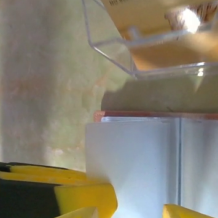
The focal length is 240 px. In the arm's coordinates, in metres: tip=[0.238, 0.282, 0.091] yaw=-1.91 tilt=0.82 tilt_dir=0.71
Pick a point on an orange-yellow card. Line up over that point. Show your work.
Orange-yellow card: at (185, 1)
Where the gripper would land: (206, 178)
Error right in the picture ≈ 0.002 m
Error up in the picture ≈ 0.095 m
Picture right, in the arm's axes = (cos(yaw), sin(yaw)) = (cos(-1.91), sin(-1.91)) = (-0.333, -0.943)
Picture up, in the arm's axes = (-sin(yaw), cos(yaw)) = (0.943, -0.333)
Move = error right * picture right + error up * picture up = 0.002 * (-0.333, -0.943) + 0.095 * (0.943, -0.333) = (0.089, -0.034) m
New position = tip + move = (0.238, 0.282) + (0.089, -0.034) = (0.327, 0.248) m
Distance to move = sqrt(0.089^2 + (-0.034)^2) = 0.095 m
Already lined up (within 0.02 m)? 0.095 >= 0.02, so no
